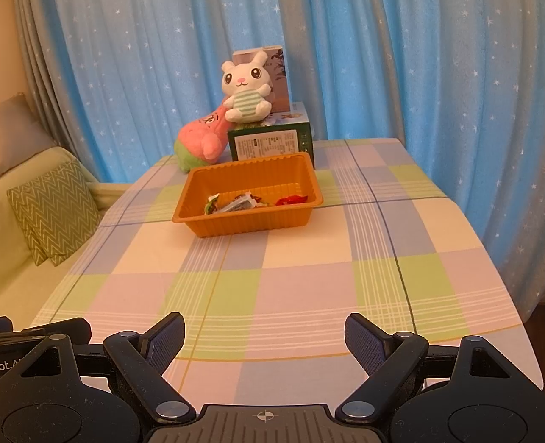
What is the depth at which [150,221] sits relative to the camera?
68.4 cm

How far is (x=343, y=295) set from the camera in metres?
0.437

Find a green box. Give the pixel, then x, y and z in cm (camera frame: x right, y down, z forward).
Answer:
(272, 142), at (0.1, -19.3, 75.8)

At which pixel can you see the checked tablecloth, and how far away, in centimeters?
(300, 280), 47.6 centimeters

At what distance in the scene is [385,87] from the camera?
0.878 m

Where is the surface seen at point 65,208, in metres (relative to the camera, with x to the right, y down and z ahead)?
(-0.931, -0.074, 1.219)

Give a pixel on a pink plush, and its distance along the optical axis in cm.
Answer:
(200,144), 82.1 cm

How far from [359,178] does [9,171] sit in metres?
1.510

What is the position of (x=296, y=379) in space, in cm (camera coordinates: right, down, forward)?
(2.9, 18.1, 33.4)

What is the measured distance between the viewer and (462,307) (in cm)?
37.4

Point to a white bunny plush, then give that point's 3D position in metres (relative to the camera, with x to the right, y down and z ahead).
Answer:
[246,91], at (-0.063, -0.320, 0.735)

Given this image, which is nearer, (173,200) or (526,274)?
(173,200)

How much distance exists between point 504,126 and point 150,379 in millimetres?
1151

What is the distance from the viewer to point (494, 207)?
0.996 m

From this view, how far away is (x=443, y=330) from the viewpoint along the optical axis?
1.153 feet

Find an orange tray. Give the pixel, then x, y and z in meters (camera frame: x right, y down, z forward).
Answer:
(245, 222), at (-0.049, 0.002, 0.574)

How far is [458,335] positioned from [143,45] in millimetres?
1364

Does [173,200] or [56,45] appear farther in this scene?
[56,45]

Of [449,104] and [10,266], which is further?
[10,266]

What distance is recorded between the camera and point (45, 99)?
1.307 metres

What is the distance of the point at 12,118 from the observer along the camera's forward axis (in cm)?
115.6

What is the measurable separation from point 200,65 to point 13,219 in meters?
1.056
